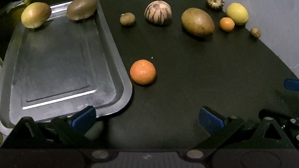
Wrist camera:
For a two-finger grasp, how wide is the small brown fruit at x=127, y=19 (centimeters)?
Approx. 3.1 cm
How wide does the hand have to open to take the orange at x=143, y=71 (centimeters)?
Approx. 3.5 cm
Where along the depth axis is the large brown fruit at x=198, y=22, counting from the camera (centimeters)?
Approx. 27.7 cm
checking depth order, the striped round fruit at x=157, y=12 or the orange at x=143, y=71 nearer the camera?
The orange
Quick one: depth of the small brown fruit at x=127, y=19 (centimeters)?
Approx. 29.4 cm
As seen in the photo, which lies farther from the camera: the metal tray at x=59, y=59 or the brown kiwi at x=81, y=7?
The brown kiwi
